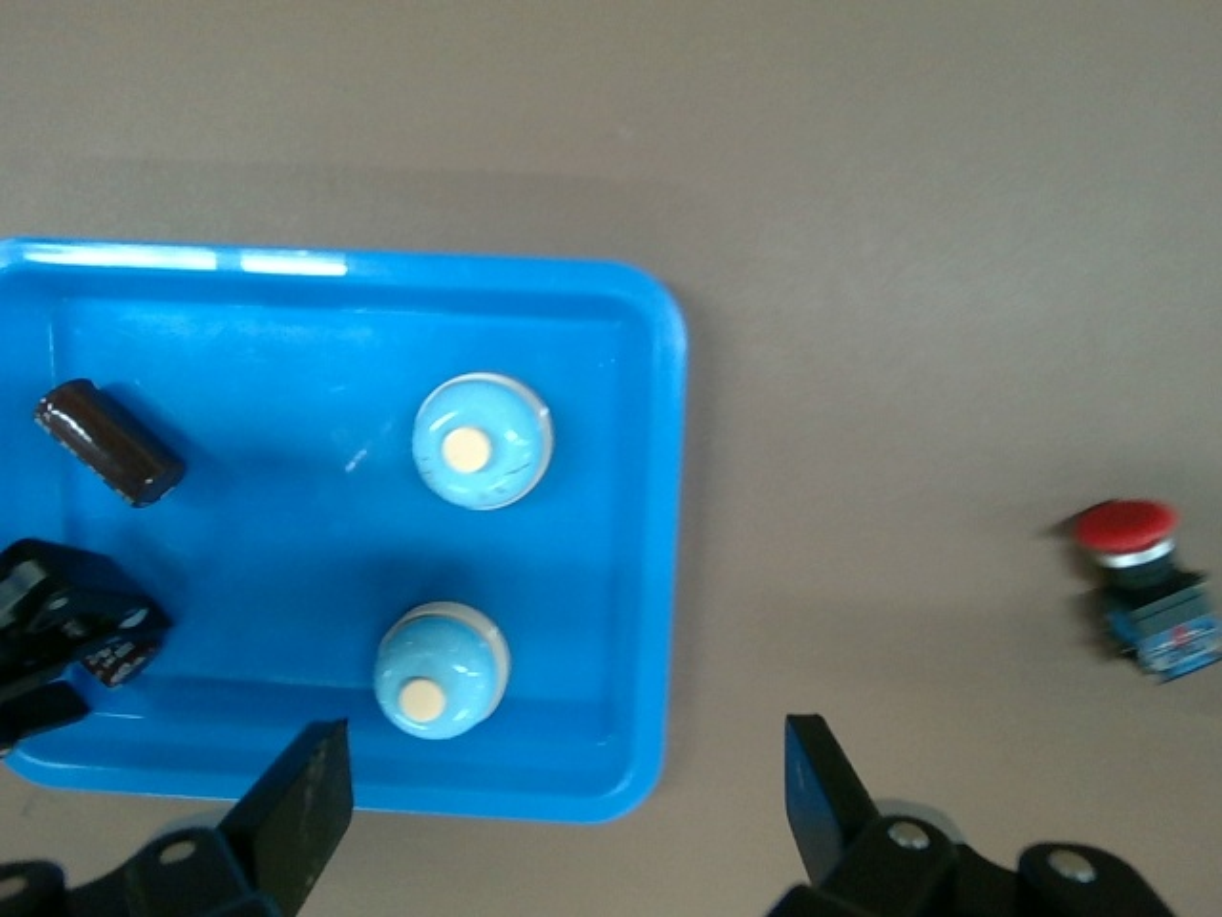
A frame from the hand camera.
[request] Pushing the tray at pixel (281, 367) leftward: does that bring it nearer the image centre?
A) yes
B) no
[reply] B)
[request] If the image centre were the origin and the x-axis pointed left, would the tray at pixel (281, 367)'s x value be negative or positive?
A) positive
B) negative
[reply] A)
